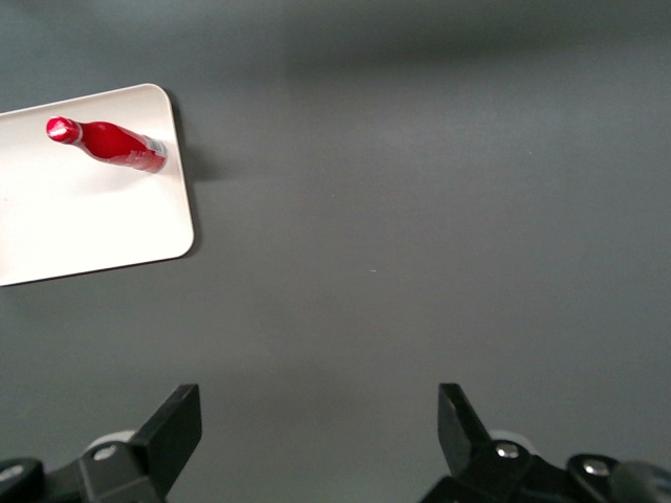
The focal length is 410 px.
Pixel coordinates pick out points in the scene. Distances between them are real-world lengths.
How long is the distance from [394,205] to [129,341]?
1.547 feet

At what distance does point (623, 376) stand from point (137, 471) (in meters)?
0.688

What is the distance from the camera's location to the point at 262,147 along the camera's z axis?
0.608m

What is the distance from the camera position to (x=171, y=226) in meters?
0.627

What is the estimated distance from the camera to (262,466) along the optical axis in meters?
0.638

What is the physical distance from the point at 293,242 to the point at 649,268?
1.691ft

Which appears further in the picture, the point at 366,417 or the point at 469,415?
the point at 366,417

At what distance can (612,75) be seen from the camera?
55.8cm

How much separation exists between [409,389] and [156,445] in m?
0.549

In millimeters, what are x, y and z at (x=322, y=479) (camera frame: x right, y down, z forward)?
(-28, 358, 631)

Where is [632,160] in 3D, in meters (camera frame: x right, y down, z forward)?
(0.411, -0.129, 0.562)

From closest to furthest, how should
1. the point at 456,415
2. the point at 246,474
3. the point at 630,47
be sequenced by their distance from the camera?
the point at 456,415, the point at 630,47, the point at 246,474

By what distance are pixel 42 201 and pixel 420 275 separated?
61.0cm

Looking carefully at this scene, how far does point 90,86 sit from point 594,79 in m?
0.750

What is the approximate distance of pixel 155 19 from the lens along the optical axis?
2.002ft

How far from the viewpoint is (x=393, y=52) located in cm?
58.3

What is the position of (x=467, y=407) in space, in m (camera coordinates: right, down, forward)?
(0.037, 0.045, 0.117)

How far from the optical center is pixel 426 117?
58.4cm

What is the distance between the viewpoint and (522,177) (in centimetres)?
57.7

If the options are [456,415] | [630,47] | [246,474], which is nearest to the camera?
[456,415]

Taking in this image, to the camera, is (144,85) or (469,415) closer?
(469,415)

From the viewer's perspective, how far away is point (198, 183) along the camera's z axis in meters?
0.620

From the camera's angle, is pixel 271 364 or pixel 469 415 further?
pixel 271 364
